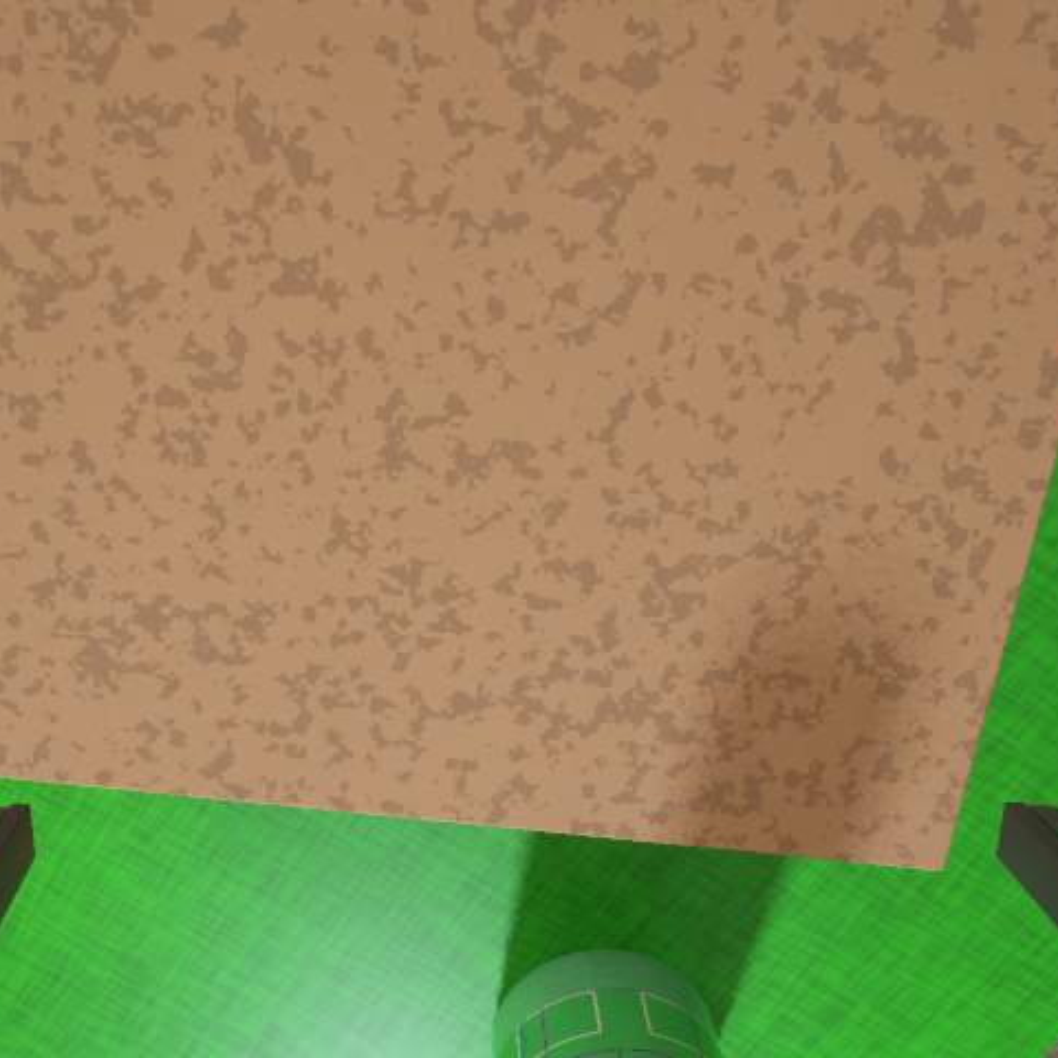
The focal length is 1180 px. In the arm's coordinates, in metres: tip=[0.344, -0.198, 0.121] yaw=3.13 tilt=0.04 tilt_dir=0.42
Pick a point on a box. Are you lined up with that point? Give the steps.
Box: at (452, 393)
Where the gripper would land: (480, 482)
Error right in the picture ≈ -0.005 m
Error up in the picture ≈ 0.015 m
Picture right, in the arm's axes = (cos(yaw), sin(yaw)) = (cos(3.13), sin(3.13)) = (-1.000, 0.012)
Picture up, in the arm's axes = (-sin(yaw), cos(yaw)) = (-0.012, -1.000)
Move = error right * picture right + error up * picture up = -0.005 * (-1.000, 0.012) + 0.015 * (-0.012, -1.000) = (0.005, -0.015) m
Target = tip + move = (0.344, -0.198) + (0.005, -0.015) = (0.349, -0.213) m
Length of the move = sqrt(0.005^2 + (-0.015)^2) = 0.016 m
Lined up (within 0.02 m)? 0.016 < 0.02, so yes
